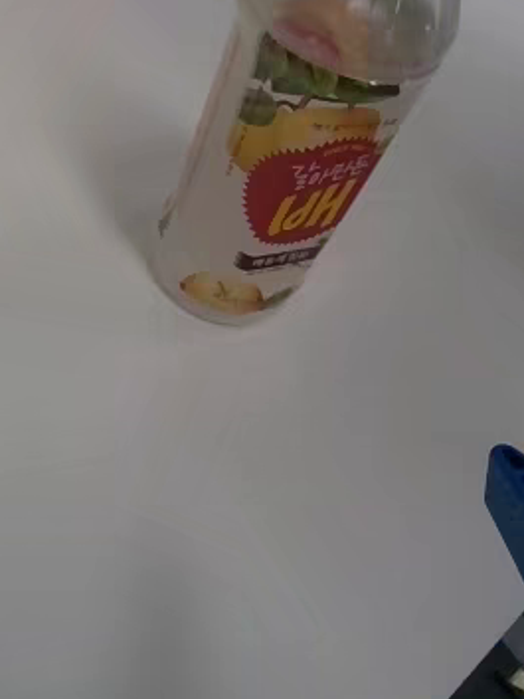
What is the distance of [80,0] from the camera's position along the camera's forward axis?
407mm

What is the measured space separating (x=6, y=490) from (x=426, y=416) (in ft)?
0.561

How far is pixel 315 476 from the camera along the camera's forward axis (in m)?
0.308

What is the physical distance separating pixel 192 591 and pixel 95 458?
0.187ft

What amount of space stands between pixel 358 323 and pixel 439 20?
0.520ft

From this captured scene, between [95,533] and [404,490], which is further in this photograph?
[404,490]

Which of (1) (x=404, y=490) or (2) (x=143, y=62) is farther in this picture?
(2) (x=143, y=62)

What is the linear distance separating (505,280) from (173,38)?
0.718 ft

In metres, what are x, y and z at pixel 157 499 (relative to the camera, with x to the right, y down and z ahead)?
(-0.038, 0.053, 0.285)

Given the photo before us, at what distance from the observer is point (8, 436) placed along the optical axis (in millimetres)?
280

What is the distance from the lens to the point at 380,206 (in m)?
0.393

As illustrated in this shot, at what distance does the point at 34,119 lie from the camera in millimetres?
357

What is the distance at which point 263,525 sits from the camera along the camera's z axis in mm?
292

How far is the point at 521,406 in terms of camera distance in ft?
1.160

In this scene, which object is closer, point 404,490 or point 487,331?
point 404,490

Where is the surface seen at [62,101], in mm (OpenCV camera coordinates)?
(-99, -122, 367)

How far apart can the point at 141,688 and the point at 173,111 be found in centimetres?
26.2

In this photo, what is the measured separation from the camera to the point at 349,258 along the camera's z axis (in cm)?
36.8

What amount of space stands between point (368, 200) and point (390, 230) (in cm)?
2.0

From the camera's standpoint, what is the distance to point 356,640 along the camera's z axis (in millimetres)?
282

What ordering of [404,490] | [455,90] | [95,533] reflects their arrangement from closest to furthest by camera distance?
[95,533], [404,490], [455,90]

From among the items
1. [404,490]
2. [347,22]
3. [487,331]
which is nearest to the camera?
[347,22]

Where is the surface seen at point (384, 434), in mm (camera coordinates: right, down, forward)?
(49, 33, 326)
